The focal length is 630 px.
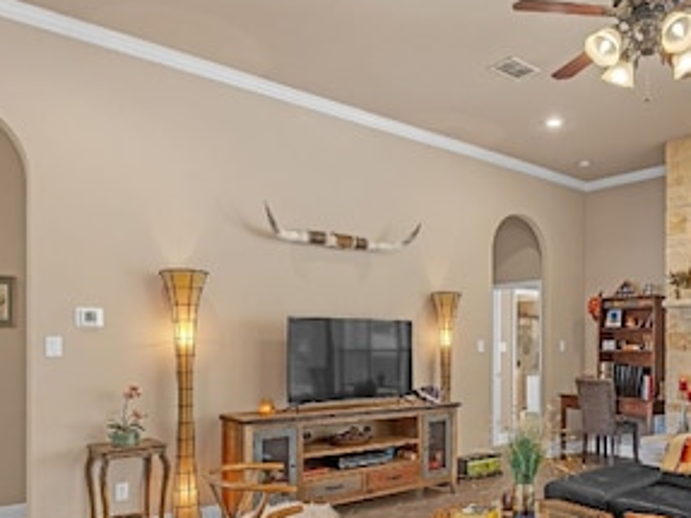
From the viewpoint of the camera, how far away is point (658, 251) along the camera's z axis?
6.58m

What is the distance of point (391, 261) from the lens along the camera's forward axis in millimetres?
5791

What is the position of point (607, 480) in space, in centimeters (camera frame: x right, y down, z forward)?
(159, 135, 347)

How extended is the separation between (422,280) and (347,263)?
2.65ft

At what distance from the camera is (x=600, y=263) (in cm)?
723

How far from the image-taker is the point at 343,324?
5156 millimetres

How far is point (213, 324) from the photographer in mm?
4940

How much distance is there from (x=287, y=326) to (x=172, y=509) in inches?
59.3

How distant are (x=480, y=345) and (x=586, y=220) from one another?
2425 millimetres

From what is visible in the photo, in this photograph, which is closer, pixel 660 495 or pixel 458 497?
pixel 660 495

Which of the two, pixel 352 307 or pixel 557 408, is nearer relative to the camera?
pixel 352 307

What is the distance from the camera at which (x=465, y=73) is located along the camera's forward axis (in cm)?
472

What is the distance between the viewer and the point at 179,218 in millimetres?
4866

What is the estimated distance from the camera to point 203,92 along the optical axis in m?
5.02

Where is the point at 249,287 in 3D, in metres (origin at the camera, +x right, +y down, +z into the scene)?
(-0.68, 0.25, 5.11)

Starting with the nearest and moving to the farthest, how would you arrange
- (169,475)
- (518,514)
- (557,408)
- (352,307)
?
(518,514)
(169,475)
(352,307)
(557,408)

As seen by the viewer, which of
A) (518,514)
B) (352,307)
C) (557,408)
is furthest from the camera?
(557,408)

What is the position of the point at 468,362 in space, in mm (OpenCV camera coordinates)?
(1258, 1056, 6206)

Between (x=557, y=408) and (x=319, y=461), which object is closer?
(x=319, y=461)

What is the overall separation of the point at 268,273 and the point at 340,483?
1721 millimetres

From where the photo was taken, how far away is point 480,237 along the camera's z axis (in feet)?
21.0

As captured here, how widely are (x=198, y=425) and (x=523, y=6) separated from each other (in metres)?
3.55

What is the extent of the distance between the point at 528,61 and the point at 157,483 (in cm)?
388
